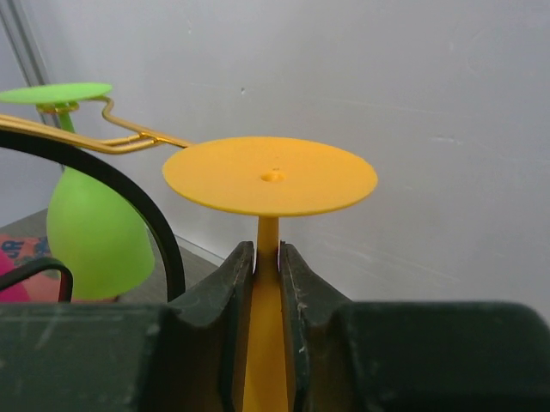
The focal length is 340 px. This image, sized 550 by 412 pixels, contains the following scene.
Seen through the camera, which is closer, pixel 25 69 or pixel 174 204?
pixel 174 204

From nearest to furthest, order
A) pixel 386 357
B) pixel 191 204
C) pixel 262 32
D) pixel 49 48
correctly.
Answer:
pixel 386 357
pixel 262 32
pixel 191 204
pixel 49 48

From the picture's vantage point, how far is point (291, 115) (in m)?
0.318

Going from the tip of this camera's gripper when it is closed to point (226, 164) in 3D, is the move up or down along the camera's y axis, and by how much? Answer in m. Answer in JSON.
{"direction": "up", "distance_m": 0.035}

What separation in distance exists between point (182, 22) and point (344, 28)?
0.187 metres

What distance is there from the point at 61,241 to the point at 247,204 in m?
0.229

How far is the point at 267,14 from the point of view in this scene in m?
0.288

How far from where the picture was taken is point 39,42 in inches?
22.12

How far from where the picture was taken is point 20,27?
0.550m

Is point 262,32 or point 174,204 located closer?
point 262,32

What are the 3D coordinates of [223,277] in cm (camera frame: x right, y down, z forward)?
(-1.4, 2.0, 10.0)

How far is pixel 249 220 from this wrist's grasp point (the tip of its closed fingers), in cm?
27.5

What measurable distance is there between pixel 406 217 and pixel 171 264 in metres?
0.197

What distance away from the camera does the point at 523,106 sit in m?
0.207

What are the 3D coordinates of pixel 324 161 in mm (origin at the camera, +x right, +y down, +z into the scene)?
(21, -18, 129)

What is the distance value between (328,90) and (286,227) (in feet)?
0.528

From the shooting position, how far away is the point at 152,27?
1.254ft

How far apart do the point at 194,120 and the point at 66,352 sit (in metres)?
0.401

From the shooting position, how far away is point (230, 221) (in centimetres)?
44.8

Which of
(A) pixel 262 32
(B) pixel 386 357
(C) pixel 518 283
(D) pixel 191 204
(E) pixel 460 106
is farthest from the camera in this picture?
(D) pixel 191 204

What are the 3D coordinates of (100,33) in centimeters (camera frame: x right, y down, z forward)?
(-22.8, -23.6, 44.8)

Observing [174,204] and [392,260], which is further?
[174,204]

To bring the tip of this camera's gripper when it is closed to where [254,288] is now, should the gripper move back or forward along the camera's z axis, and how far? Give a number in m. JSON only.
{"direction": "back", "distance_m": 0.021}

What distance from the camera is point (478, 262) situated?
26.7 cm

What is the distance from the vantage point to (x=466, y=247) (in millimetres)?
268

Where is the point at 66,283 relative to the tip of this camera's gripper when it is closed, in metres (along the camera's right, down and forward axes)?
(-0.103, 0.020, 0.024)
